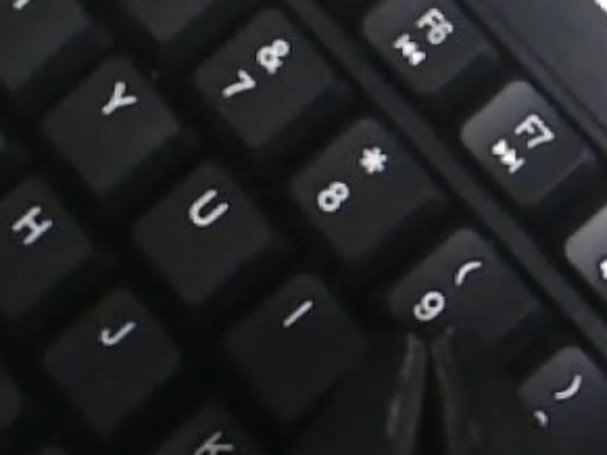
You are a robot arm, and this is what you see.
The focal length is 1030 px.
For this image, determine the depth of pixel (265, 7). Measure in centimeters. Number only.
13.5
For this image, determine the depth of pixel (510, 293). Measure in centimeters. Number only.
12.4
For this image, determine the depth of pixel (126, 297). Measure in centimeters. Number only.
13.5
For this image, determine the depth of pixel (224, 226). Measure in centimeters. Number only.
13.3
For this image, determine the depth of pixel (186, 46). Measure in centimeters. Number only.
13.6
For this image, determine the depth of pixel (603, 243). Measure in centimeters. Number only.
12.2
